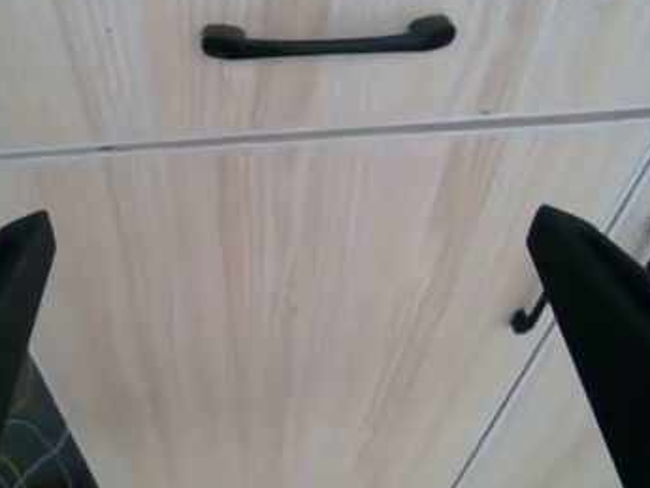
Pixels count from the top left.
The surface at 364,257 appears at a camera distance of 467 mm.
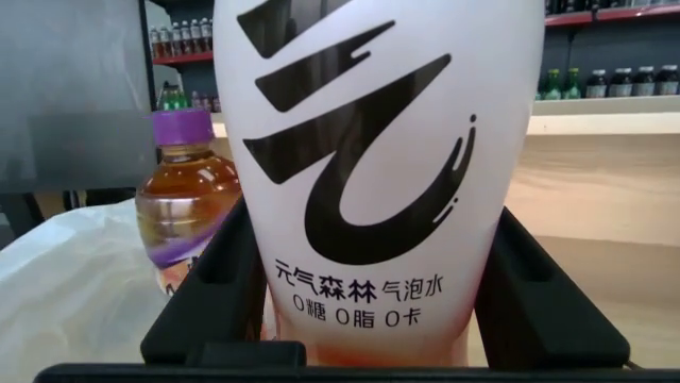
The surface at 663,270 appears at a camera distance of 363 mm.
